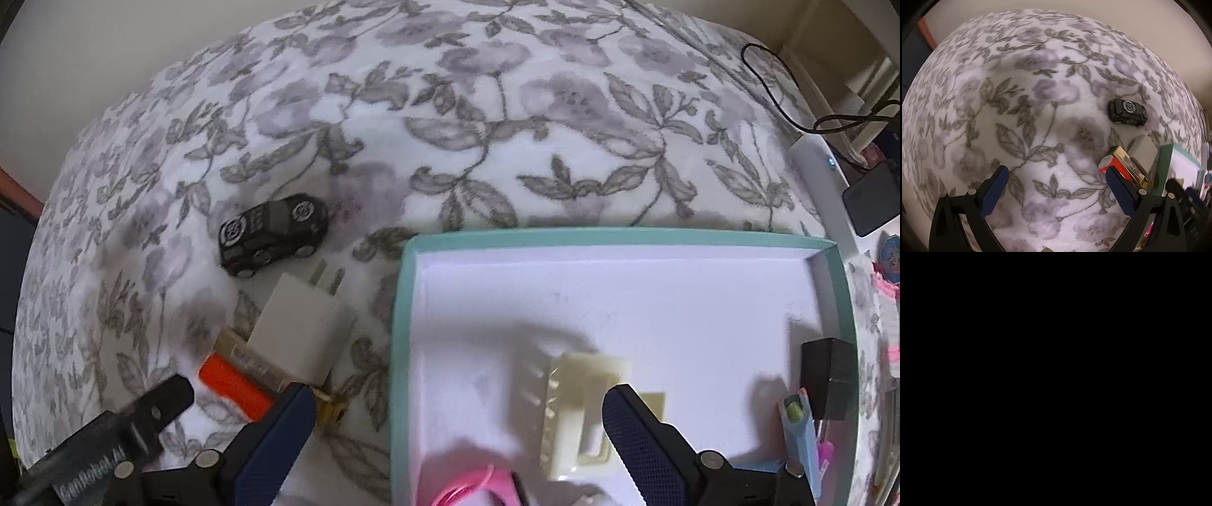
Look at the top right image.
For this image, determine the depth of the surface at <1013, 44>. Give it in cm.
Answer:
Looks like 18.3 cm.
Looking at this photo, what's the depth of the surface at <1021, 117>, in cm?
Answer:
About 14.9 cm from the camera.
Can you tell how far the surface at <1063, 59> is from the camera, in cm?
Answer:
Roughly 17.3 cm.
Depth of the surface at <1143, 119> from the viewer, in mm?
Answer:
It's 141 mm away.
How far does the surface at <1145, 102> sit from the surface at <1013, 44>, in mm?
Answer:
My estimate is 281 mm.
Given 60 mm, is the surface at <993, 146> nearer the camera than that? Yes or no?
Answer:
No.
